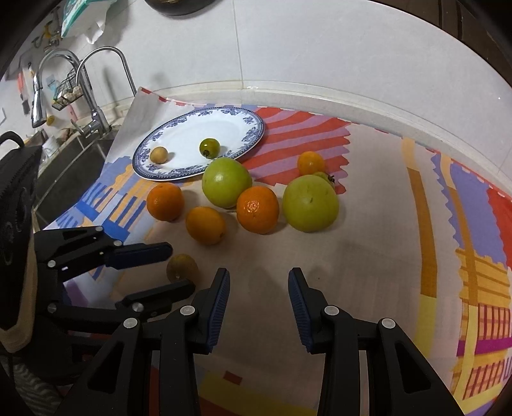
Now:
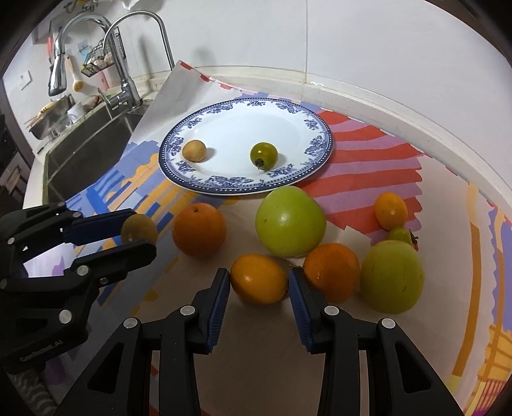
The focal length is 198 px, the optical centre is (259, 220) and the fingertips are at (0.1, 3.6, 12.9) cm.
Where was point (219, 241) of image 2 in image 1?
[179, 206]
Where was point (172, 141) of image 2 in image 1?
[142, 152]
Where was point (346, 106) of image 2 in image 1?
[278, 100]
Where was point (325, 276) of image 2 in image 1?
[249, 208]
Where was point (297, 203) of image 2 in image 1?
[225, 166]
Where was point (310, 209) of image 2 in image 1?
[234, 168]
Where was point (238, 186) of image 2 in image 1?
[192, 170]
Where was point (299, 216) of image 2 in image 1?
[227, 173]
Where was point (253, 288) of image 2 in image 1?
[202, 229]
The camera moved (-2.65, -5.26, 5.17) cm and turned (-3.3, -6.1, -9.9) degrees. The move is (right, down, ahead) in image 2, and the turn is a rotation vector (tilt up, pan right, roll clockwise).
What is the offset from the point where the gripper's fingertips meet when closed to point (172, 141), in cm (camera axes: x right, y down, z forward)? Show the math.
In image 1: (142, 152)
Lens distortion: too large to triangulate
Estimated depth: about 23.2 cm
Right of the camera: about -11.6 cm
Down from the camera: about -10.5 cm
Offset = (right, down, depth) - fingertips = (-11.6, -10.5, 23.2) - (0.1, 3.6, 12.9) = (-11.7, -14.1, 10.3) cm
Between the fingers? no
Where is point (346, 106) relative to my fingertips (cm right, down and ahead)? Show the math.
In image 1: (278, 100)
Lens distortion: too large to triangulate
Estimated depth: about 24.0 cm
Right of the camera: about 13.1 cm
Down from the camera: about -17.1 cm
Offset = (right, down, depth) - fingertips = (13.1, -17.1, 24.0) - (0.1, 3.6, 12.9) = (13.0, -20.7, 11.1) cm
Between the fingers? no
